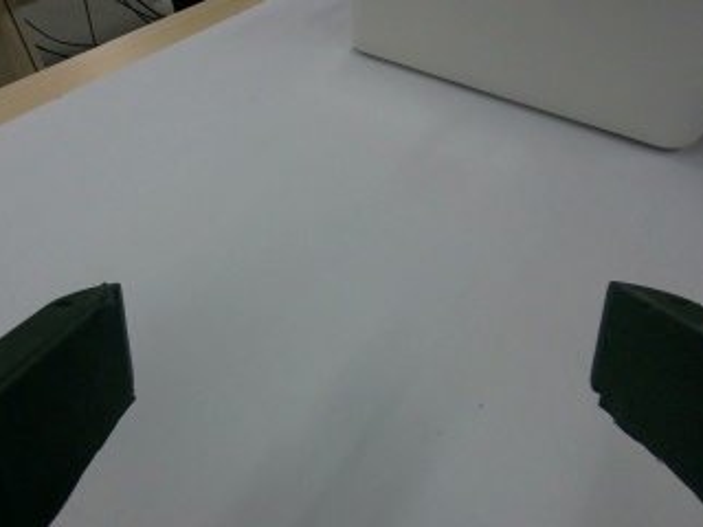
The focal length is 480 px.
which of the bin at (561, 55) and the spot at (172, 444) does the camera see from farther away
Answer:
bin at (561, 55)
Does the spot at (339, 444) fall at a range of less than 20 in from the camera?
Answer:
yes
Would you say the spot at (330, 220) lies more than 6 in from where the camera is?
Answer:
yes
Which is further into the scene, the spot at (537, 99) or the spot at (168, 255)?
Answer:
spot at (537, 99)
